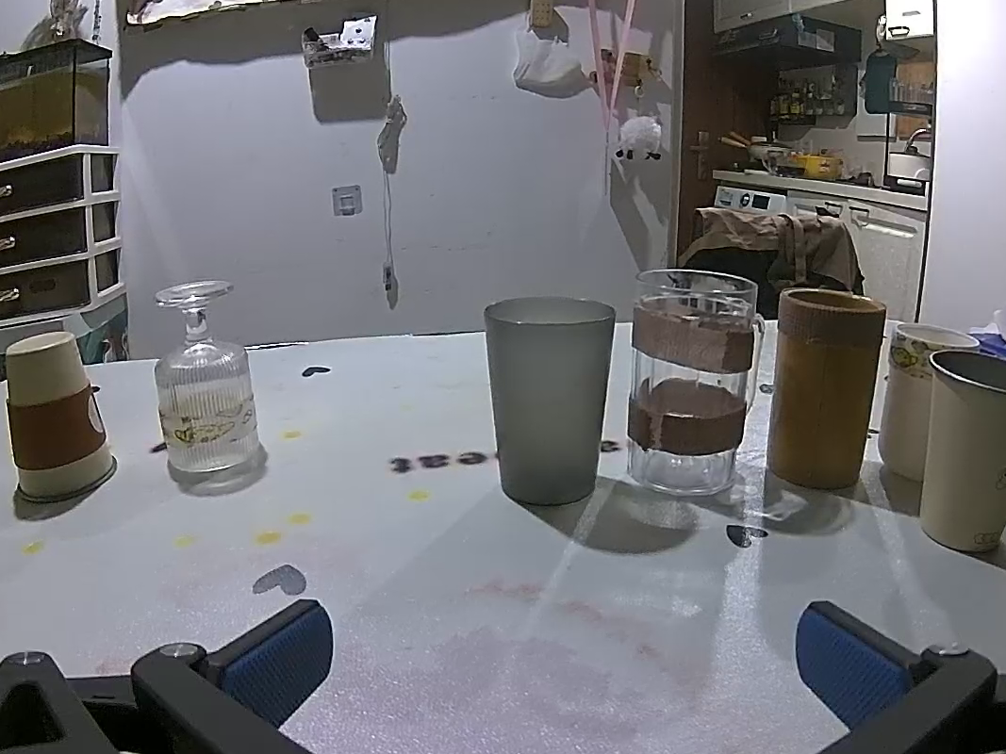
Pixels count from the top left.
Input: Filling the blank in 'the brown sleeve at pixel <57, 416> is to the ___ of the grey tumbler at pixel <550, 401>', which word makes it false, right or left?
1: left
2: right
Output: 2
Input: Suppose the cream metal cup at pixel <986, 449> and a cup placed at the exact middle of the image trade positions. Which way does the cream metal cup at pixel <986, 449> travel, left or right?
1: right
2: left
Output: 2
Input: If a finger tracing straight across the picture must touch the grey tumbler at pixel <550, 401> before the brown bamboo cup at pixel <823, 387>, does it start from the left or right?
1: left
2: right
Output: 1
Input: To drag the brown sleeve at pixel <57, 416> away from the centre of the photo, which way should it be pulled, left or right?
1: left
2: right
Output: 1
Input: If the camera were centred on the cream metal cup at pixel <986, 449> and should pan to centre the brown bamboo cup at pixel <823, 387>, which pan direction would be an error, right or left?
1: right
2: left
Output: 1
